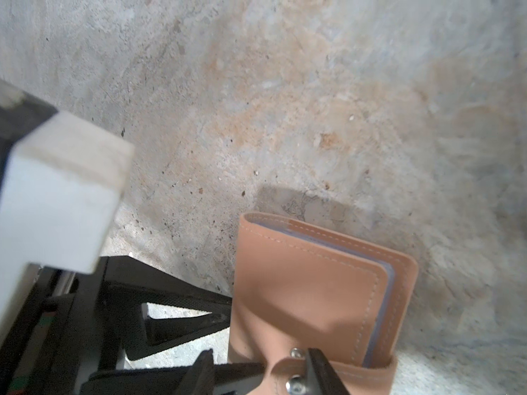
Could you tell me how far to the left or right the tan leather card holder at pixel (324, 287) is from the fingers? Reply in plain English.
I need to move sideways to line up with the tan leather card holder at pixel (324, 287), and the move is 2.9 cm right.

From the fingertips, how far forward (along the gripper axis) is the tan leather card holder at pixel (324, 287)? Reply in plain English.
Along where the gripper points, the separation between its tips and the tan leather card holder at pixel (324, 287) is 1.9 cm.

Up or down in the image to point at the tan leather card holder at pixel (324, 287)? Reply in plain English.
Aiming the end effector at the tan leather card holder at pixel (324, 287) requires, in the camera image, a move up.

